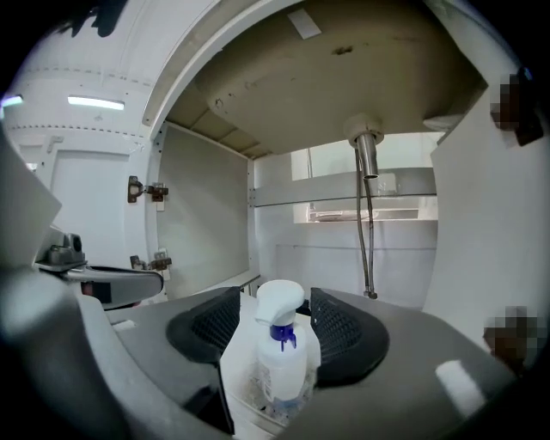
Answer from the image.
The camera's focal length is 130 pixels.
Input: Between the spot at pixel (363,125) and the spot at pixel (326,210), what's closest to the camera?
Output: spot at pixel (363,125)
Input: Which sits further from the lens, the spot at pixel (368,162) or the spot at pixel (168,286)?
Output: spot at pixel (168,286)
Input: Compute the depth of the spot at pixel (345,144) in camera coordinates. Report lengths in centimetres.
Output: 53.5
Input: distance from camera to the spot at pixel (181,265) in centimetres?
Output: 31.6
